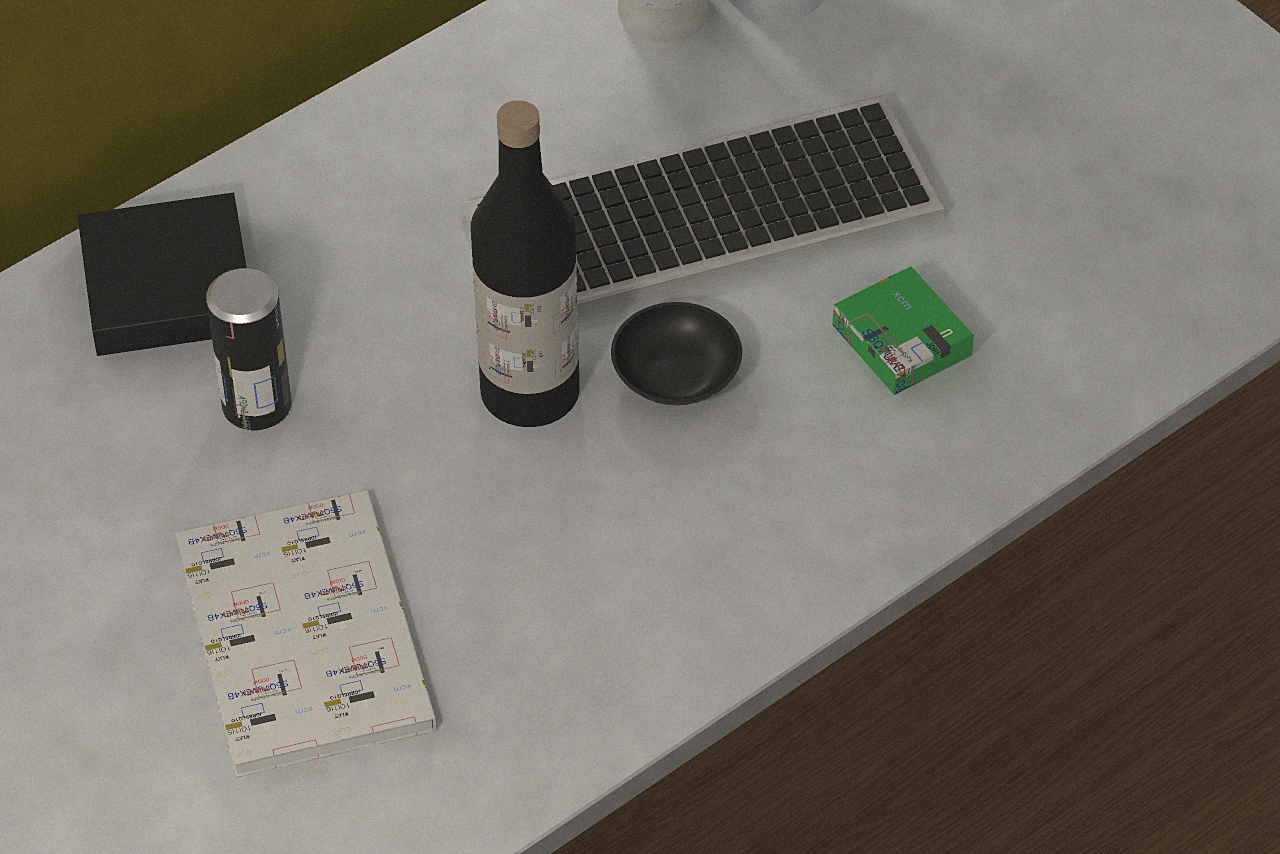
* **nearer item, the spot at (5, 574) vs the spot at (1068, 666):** The spot at (5, 574)
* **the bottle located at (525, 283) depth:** 272 centimeters
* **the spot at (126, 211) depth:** 295 centimeters
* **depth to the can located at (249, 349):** 277 centimeters
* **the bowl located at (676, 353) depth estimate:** 289 centimeters
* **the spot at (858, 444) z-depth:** 283 centimeters
